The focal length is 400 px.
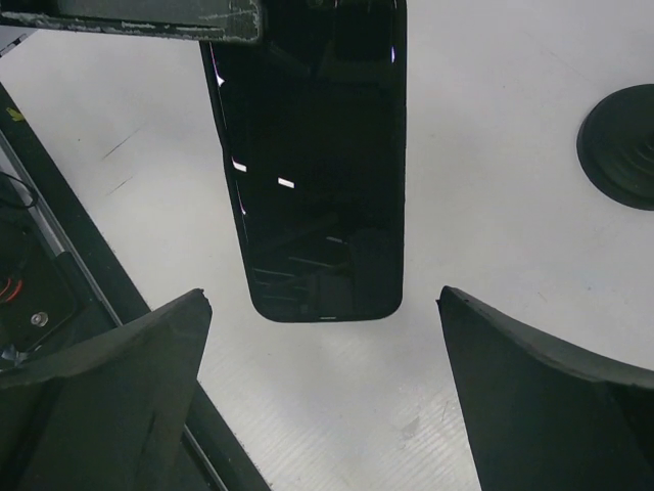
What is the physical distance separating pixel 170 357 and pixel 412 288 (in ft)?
0.838

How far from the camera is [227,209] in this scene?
382mm

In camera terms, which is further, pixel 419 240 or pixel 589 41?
pixel 589 41

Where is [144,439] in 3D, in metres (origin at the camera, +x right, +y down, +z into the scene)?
(-0.045, 0.047, 0.098)

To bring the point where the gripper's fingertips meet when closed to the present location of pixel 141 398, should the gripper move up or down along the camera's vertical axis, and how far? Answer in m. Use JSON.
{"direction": "down", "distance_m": 0.018}

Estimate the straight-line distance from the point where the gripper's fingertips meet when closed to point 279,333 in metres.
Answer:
0.208

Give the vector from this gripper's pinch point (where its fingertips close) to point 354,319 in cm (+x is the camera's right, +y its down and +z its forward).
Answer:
(1.4, 1.5, 3.9)

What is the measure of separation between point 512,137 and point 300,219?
0.277m

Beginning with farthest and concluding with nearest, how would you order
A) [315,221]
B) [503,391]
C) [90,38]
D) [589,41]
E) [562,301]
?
[90,38], [589,41], [562,301], [315,221], [503,391]

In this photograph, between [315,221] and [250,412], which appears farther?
[250,412]

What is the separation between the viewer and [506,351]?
0.309 ft

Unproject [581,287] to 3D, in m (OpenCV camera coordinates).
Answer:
(0.207, 0.030, 0.322)

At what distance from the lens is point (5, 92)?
0.457 m

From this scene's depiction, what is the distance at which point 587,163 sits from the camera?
33.9cm

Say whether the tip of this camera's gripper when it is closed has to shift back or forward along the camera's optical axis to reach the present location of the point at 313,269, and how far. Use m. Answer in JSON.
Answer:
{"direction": "forward", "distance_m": 0.029}

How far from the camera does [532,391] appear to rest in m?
0.082

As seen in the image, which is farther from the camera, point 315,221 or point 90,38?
point 90,38

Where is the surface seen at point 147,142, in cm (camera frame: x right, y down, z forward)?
(-18.8, -11.3, 41.3)

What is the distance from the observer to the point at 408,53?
1.300 feet

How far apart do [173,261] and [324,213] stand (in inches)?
10.11

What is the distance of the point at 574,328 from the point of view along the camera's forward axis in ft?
1.033

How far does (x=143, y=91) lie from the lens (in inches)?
16.92

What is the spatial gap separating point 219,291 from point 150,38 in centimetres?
30.7

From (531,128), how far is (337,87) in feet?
0.939

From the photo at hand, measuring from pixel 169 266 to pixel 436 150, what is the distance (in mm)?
273

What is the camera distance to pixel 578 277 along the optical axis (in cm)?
32.4

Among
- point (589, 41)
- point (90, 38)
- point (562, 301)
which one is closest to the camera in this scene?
point (562, 301)
